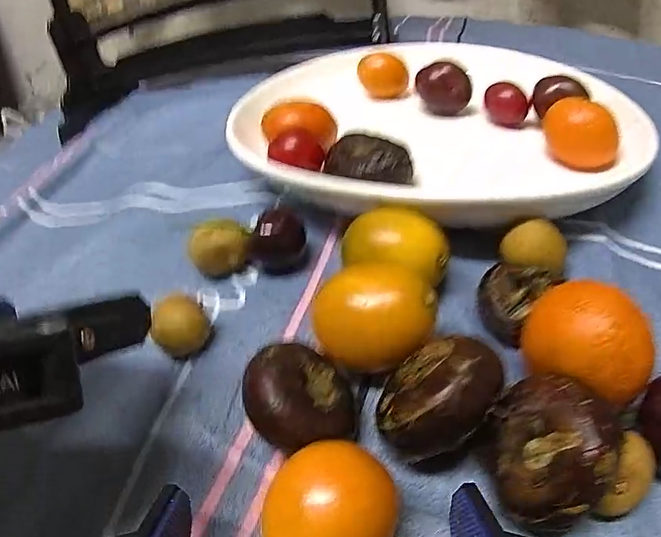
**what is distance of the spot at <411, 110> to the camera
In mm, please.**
325 millimeters

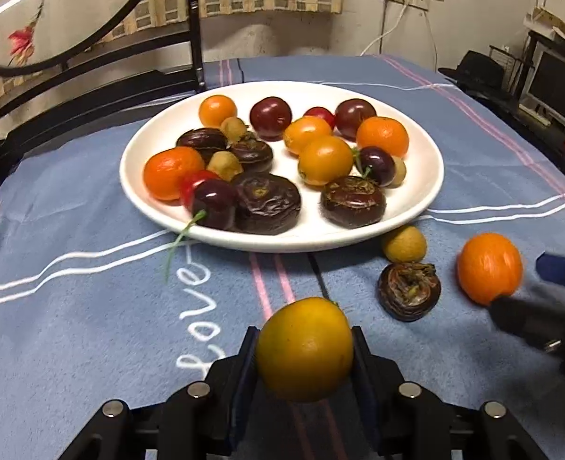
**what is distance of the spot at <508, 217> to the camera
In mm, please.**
200 millimeters

